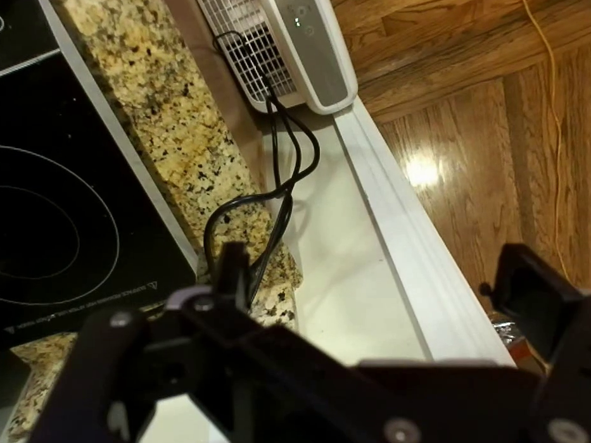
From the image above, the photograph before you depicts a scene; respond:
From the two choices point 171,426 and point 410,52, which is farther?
point 410,52

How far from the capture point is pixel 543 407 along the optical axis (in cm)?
7.5

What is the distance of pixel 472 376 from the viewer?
0.309ft

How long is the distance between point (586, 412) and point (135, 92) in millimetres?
488

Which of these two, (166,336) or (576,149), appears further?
(576,149)

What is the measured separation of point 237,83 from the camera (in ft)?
3.50

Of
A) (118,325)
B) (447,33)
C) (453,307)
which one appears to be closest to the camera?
(118,325)

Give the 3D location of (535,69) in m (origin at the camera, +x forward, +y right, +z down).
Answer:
(1.545, 0.789, -0.502)

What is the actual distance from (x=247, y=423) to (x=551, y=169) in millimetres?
1953

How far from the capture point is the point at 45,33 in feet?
1.28

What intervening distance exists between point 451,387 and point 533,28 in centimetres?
167.0

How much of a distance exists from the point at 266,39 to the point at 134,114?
57.9 centimetres

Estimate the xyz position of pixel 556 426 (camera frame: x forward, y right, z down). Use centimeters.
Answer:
(7.1, 3.9, 3.1)

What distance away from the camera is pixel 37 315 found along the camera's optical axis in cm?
55.6

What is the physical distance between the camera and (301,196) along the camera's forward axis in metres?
0.86

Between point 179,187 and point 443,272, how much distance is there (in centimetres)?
33.8

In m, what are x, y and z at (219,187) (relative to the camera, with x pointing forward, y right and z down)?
(0.558, -0.092, -0.041)

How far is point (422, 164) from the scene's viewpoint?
1.70 m

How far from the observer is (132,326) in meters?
0.10

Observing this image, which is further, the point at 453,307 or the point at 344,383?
the point at 453,307

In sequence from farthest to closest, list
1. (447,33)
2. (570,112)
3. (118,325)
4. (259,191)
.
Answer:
(570,112) > (447,33) > (259,191) > (118,325)

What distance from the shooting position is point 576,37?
4.909 ft

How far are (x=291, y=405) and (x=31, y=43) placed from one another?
0.42m
